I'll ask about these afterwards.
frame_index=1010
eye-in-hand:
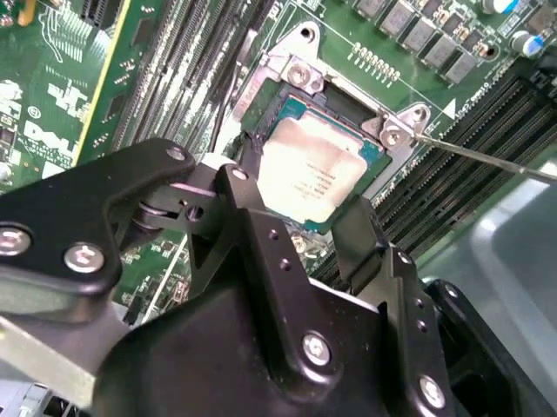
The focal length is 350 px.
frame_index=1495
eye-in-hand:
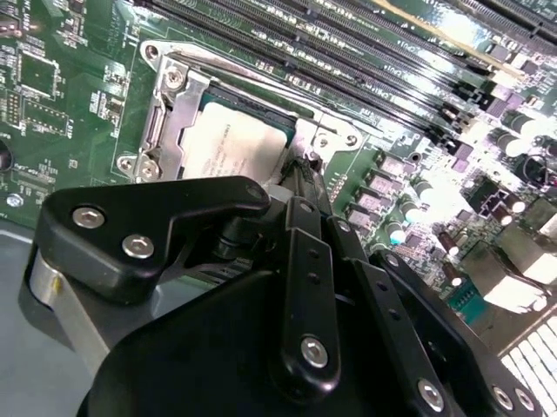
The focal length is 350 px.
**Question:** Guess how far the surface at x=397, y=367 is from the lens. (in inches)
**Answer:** 2.7 in

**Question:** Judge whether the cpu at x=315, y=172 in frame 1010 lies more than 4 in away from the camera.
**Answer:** yes

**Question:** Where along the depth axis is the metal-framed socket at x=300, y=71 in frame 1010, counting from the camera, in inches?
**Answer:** 5.2 in

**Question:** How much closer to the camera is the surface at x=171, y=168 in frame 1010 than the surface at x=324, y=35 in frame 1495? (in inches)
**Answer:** 1.4 in

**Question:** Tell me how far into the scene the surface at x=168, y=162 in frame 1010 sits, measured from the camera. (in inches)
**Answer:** 4.0 in

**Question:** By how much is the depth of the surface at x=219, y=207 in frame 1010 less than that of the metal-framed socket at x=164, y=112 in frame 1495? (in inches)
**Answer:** 1.7 in

